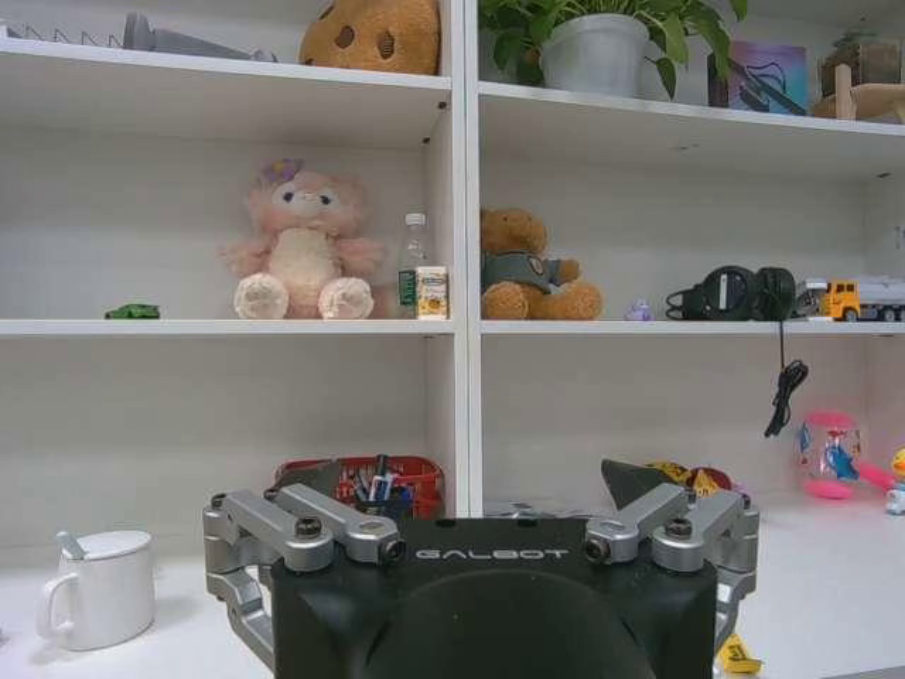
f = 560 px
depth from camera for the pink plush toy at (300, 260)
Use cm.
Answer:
82.6
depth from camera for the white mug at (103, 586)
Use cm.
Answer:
56.3
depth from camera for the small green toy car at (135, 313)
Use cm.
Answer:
72.4
